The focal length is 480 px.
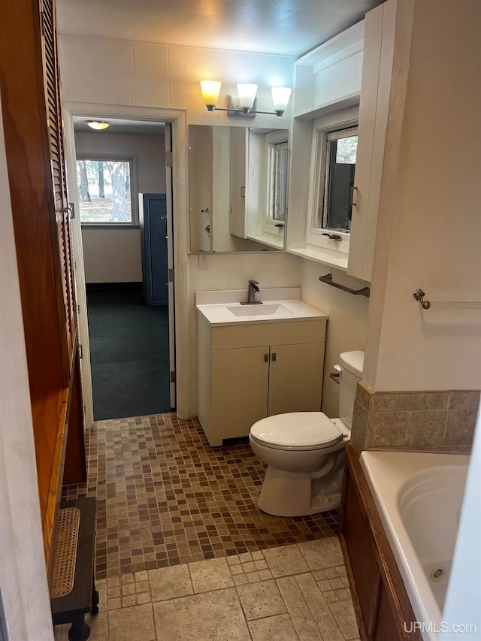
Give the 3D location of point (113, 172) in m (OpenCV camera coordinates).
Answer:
(-1.83, -2.14, 6.90)

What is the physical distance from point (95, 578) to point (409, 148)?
2.13 metres

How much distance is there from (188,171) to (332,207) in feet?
3.11

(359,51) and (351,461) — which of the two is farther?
(359,51)

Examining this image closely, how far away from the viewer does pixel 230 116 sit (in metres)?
3.08

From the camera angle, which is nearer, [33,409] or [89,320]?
[33,409]

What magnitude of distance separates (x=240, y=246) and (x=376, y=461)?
6.05 feet

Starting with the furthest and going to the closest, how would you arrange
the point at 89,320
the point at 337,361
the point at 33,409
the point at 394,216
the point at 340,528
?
the point at 89,320, the point at 337,361, the point at 340,528, the point at 394,216, the point at 33,409

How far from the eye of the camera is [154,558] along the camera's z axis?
2.17 m

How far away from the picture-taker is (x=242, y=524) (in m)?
2.40

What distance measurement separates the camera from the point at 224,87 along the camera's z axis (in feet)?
9.89

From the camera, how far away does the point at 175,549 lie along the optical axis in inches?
87.5

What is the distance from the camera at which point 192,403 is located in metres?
3.46

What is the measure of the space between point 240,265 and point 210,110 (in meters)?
1.02

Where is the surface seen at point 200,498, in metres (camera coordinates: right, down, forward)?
(-0.22, 0.97, 2.59)

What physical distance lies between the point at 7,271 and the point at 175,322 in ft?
9.38

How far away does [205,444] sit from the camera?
10.3ft

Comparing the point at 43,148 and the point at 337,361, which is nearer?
the point at 43,148

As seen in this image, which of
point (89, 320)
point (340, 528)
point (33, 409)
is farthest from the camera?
point (89, 320)

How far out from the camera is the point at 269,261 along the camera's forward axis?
135 inches

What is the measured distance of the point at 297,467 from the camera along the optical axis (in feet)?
7.81

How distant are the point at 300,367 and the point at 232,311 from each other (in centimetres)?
60

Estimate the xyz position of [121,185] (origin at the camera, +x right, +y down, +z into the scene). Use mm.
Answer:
(-1734, -1969, 6957)
